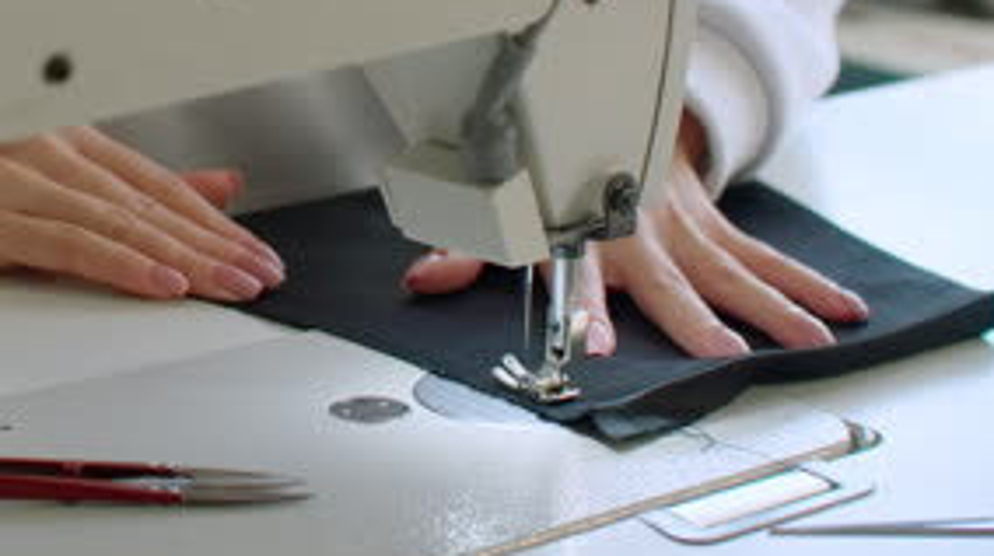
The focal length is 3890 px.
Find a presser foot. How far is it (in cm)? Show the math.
Position in the image: (554, 333)
Edge pixels: (533, 400), (575, 243)
Apparent size = √((575 − 533)² + (400 − 243)²) = 163 px
Real size ≈ 5.1 cm
Distance = focal length × real size ÷ apparent size = 3890 × 5.1 ÷ 163 = 121.7 cm
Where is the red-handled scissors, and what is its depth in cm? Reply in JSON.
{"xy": [106, 484], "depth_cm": 116.1}
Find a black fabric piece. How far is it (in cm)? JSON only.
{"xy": [645, 361], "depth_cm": 125.8}
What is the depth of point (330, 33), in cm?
108.2
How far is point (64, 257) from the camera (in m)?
1.338
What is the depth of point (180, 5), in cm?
105.1
